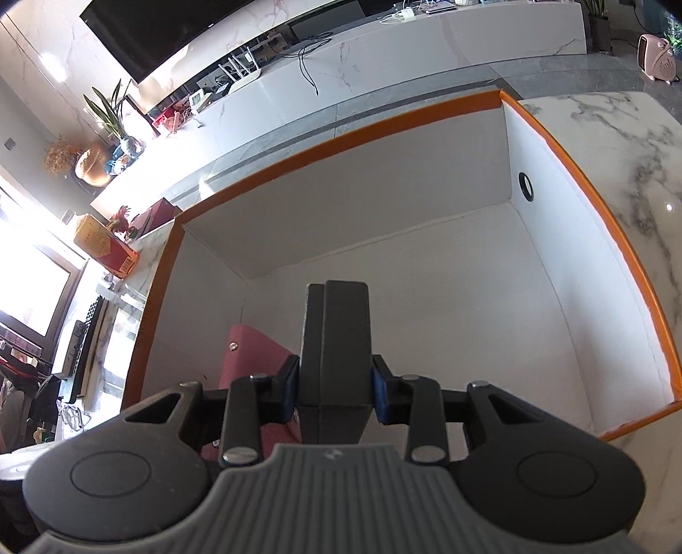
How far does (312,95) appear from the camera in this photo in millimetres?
1396

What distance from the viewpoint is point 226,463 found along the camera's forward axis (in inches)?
2.05

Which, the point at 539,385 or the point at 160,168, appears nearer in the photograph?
the point at 539,385

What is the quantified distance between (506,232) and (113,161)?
96.50 inches

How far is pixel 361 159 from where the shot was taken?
227 mm

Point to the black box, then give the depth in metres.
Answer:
(336, 341), 0.121 metres

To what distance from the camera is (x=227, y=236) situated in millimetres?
292

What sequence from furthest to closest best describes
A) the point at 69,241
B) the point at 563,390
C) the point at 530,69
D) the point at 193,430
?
1. the point at 69,241
2. the point at 530,69
3. the point at 563,390
4. the point at 193,430

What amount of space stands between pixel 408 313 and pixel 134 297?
469 millimetres

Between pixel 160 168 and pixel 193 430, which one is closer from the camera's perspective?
pixel 193 430

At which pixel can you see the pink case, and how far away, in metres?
[251, 353], 0.189 metres

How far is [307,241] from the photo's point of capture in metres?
0.30

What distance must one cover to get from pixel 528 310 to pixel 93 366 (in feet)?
2.13

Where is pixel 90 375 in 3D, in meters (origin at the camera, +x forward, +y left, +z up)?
(0.442, 0.451, -0.161)

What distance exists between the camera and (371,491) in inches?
1.82

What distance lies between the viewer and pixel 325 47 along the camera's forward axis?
1183mm

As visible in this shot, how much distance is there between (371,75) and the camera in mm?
1290

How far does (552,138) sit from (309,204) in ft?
0.64

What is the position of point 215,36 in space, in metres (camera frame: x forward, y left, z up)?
(1.262, 0.664, 1.388)
